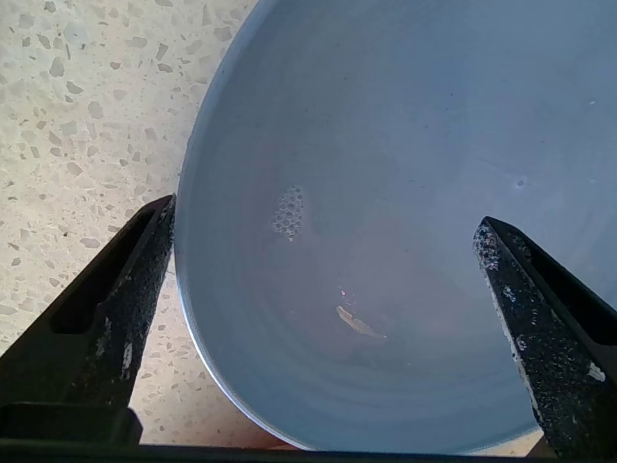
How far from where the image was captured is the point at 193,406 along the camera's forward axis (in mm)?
169

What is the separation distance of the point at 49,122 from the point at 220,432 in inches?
5.49

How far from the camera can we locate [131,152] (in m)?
0.118

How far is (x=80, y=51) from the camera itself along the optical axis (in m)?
0.105

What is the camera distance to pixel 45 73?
10.5 cm

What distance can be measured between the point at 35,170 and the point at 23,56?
3.0 cm

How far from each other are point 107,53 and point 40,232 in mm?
56

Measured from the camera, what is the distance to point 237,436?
182mm

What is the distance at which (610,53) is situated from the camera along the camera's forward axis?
0.138 m

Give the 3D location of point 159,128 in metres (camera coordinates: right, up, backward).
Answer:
(-0.042, 0.029, -0.118)

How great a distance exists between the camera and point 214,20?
110 mm

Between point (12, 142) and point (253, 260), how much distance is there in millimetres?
74

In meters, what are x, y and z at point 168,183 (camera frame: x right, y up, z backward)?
(-0.042, 0.015, -0.125)

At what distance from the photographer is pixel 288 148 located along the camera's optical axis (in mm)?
121

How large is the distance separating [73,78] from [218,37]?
0.039 meters

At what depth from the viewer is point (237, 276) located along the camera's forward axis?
0.419 feet

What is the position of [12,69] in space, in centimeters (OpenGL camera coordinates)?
(-7.5, 4.1, -10.2)
